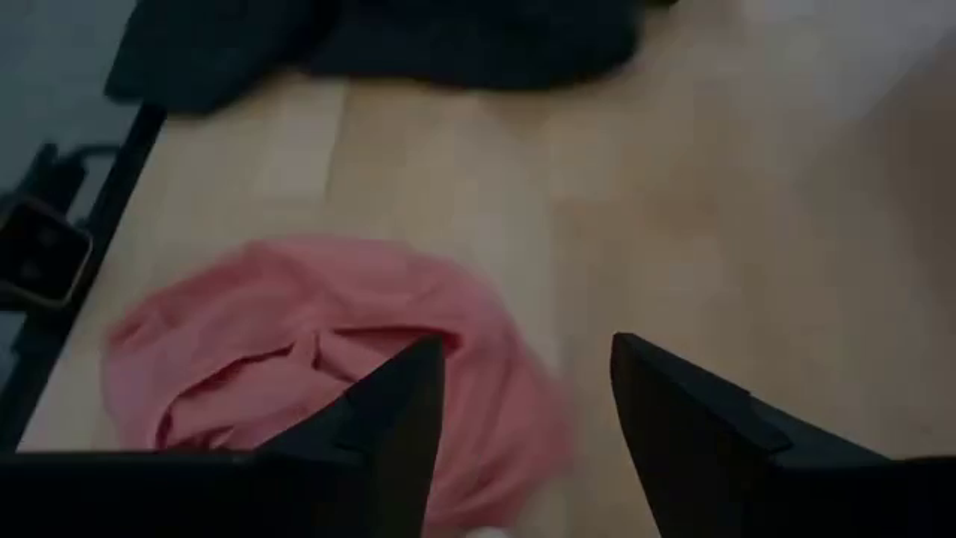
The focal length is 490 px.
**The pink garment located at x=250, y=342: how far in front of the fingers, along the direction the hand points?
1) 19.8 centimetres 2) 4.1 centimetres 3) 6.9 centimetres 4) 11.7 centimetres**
3) 6.9 centimetres

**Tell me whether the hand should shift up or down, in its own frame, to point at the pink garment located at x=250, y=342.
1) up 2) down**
2) down

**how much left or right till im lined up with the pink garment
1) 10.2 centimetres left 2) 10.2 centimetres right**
1) 10.2 centimetres left

